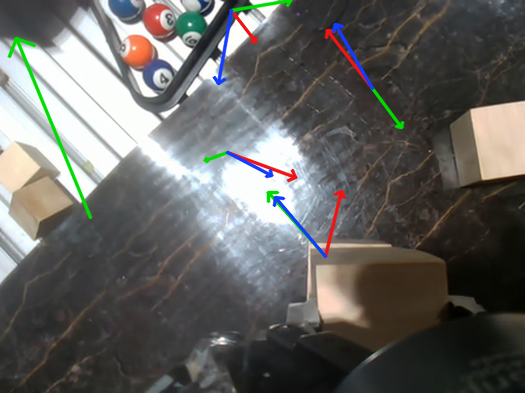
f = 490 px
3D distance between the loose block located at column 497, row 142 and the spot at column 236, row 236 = 203 millimetres.
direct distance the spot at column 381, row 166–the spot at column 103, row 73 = 239 millimetres.
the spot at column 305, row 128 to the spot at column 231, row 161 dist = 65 millimetres.
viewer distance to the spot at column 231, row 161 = 397 millimetres.
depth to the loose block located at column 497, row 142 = 333 millimetres.
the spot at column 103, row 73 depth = 415 millimetres.
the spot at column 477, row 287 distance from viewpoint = 374 millimetres.
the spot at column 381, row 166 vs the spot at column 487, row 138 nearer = The spot at column 487, row 138.
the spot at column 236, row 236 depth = 393 millimetres.
